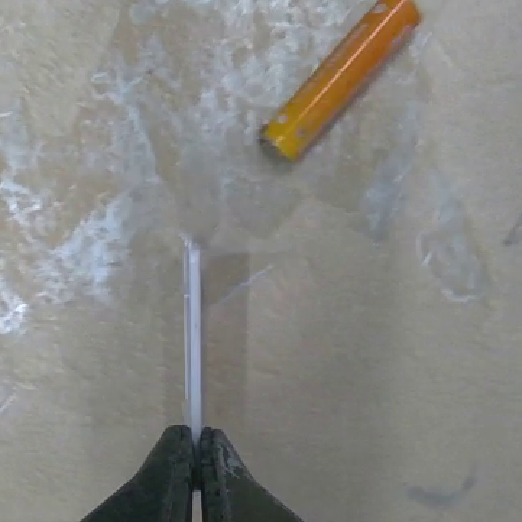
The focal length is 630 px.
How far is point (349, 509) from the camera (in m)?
0.167
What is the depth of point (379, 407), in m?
0.161
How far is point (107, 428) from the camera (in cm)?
16.8
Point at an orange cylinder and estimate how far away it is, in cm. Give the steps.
Location: (381, 33)
Opposite edges: (324, 59), (359, 91)
Span in the image = sqrt((359 - 324)**2 + (91 - 59)**2) = 47 px
Real span ~ 1.1 cm
Depth = focal length * real span / span in the image = 630 * 1.1 / 47 = 14.7 cm
